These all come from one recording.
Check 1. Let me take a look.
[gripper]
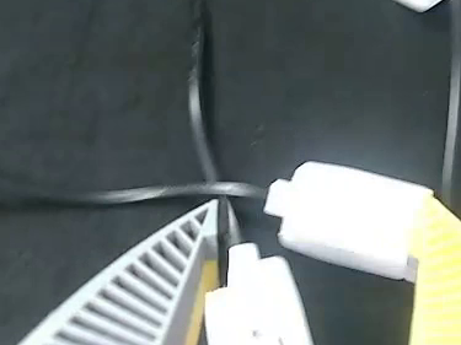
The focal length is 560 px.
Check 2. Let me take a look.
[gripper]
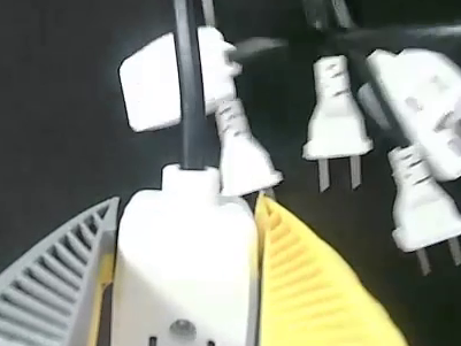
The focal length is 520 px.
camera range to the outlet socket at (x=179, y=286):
11.0 cm
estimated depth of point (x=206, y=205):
11.4 cm
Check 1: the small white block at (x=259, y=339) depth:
17.8 cm
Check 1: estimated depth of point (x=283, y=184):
20.3 cm
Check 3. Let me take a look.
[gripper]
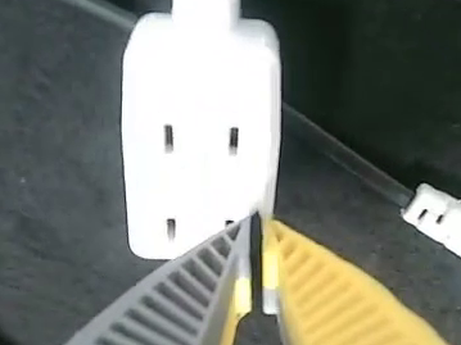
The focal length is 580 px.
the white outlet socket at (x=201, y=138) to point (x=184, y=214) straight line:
1.8 cm
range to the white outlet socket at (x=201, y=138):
11.0 cm
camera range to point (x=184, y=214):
11.9 cm
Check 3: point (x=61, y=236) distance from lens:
15.5 cm
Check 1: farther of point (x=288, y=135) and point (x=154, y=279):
Point (x=288, y=135)
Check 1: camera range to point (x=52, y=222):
21.2 cm
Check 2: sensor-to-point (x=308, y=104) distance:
22.6 cm
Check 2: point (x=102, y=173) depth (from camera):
22.4 cm
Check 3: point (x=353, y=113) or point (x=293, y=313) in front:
Point (x=293, y=313)
